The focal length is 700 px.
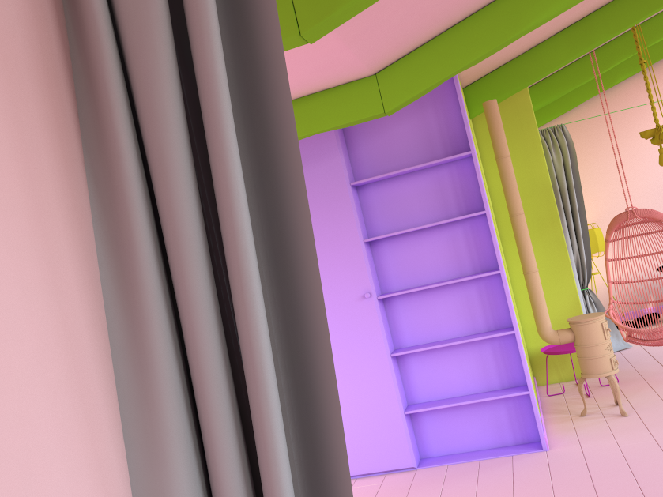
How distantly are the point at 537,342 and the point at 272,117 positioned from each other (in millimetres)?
6869

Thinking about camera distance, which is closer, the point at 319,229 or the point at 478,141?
the point at 319,229

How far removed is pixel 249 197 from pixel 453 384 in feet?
16.0

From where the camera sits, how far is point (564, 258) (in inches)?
290

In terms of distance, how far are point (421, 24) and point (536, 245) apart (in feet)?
12.4

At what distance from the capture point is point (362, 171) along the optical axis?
231 inches

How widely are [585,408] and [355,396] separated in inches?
79.0

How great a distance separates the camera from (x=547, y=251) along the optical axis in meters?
7.41

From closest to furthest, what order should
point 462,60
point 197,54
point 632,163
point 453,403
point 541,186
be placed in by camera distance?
1. point 197,54
2. point 462,60
3. point 453,403
4. point 541,186
5. point 632,163

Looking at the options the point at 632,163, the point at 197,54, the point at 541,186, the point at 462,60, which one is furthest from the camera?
the point at 632,163

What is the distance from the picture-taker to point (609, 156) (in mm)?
10292

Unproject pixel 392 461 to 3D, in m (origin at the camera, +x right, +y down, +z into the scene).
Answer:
(0.49, 1.71, 5.62)

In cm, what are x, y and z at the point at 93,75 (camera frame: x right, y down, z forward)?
(-38, -28, 112)

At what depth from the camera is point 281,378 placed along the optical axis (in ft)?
3.79

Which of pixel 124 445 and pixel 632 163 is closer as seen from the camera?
pixel 124 445

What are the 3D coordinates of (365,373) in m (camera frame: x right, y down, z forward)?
(0.27, 1.00, 5.65)

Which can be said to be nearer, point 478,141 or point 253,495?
point 253,495

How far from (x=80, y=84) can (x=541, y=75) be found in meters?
5.93

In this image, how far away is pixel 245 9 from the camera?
1114 millimetres

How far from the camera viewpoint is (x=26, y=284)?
0.92 metres

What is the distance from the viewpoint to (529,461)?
5.23m

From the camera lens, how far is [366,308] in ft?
18.5

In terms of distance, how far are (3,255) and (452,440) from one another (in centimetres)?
530
